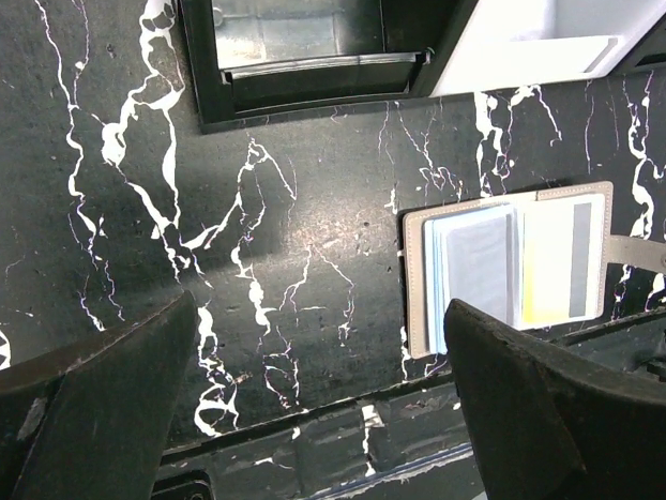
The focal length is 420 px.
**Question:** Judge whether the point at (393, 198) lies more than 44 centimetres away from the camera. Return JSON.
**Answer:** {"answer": false}

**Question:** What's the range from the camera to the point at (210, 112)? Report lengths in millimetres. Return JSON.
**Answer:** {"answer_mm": 189}

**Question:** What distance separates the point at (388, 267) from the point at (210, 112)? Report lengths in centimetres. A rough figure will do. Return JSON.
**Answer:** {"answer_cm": 15}

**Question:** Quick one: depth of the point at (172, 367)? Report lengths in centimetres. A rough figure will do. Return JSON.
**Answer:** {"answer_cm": 13}

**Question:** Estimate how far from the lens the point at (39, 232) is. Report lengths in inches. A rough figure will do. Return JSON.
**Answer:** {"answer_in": 8}

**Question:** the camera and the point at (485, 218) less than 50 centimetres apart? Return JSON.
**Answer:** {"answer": true}

